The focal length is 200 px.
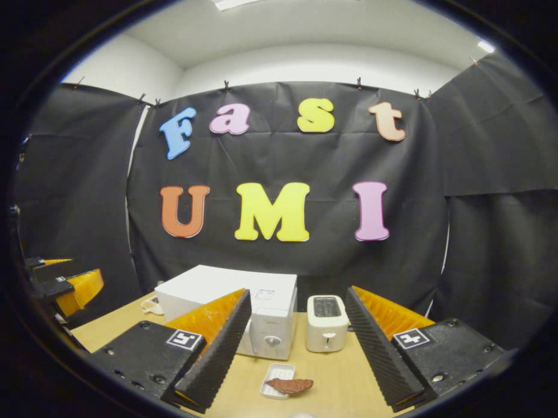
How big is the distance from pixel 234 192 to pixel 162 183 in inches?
18.64

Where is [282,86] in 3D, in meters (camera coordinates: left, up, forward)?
(-0.002, 0.841, 0.931)

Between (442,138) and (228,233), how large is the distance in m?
1.296

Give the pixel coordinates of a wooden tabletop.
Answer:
(337, 380)

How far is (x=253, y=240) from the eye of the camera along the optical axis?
0.920 meters

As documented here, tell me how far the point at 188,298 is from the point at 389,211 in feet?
2.958

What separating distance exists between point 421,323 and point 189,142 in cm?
121.4

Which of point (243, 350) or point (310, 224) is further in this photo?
point (310, 224)

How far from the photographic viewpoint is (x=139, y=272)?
962mm

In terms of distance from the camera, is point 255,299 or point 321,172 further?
point 321,172

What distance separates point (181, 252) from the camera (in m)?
0.953

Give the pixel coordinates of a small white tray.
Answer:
(271, 390)

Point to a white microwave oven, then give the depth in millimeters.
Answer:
(273, 314), 396 millimeters

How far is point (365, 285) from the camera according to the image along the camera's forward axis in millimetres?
798

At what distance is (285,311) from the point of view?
0.414m

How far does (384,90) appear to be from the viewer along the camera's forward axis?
83.6 centimetres

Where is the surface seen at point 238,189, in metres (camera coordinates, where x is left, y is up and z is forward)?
(0.207, 0.111, 0.948)

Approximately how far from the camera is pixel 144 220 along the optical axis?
966 millimetres

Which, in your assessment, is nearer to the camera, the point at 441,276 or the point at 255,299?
the point at 255,299

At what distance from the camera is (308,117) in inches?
35.94

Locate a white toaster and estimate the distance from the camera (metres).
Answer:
[327,323], 0.446 metres
